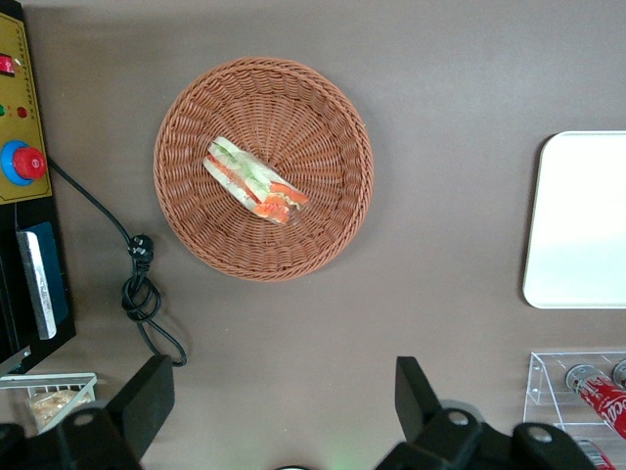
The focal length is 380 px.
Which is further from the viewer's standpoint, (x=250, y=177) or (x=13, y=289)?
(x=13, y=289)

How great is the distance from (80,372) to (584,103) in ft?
2.913

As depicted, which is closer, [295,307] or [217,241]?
[217,241]

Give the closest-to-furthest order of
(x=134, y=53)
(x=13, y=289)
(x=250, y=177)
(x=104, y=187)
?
(x=250, y=177)
(x=13, y=289)
(x=134, y=53)
(x=104, y=187)

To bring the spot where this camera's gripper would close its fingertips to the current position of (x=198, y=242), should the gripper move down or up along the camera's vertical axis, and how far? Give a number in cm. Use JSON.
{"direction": "up", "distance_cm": 4.9}

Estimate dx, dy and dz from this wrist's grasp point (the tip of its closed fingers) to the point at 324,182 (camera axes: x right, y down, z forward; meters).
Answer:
(0.024, -0.135, 0.381)

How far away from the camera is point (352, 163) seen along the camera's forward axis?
51.7cm

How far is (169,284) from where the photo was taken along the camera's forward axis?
1.979ft

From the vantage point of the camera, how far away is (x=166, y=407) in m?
0.143

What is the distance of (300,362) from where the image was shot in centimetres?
63.1

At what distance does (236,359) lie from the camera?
0.632 meters

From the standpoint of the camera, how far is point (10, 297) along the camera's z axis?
18.83 inches

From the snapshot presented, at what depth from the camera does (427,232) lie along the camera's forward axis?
1.876ft

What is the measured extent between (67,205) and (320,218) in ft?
1.272

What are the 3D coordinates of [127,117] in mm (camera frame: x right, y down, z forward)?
(-270, -177, 542)

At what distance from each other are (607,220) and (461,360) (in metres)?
0.305

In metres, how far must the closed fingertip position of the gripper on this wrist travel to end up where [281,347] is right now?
0.479

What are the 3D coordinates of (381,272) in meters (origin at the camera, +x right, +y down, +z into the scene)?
(0.103, 0.050, 0.589)

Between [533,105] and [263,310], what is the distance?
1.632 feet

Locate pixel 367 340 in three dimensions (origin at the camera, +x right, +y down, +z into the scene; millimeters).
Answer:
(84, 163, 617)

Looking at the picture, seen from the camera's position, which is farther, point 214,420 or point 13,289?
point 214,420

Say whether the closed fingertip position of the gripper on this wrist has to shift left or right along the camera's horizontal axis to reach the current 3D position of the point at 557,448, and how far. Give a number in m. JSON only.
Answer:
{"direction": "right", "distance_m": 0.070}

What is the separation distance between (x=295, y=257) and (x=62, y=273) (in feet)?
1.219

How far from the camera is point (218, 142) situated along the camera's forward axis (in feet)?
1.673

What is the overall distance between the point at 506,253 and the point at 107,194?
61.2cm

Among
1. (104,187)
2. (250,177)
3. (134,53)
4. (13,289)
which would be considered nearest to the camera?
(250,177)

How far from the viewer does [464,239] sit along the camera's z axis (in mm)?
573
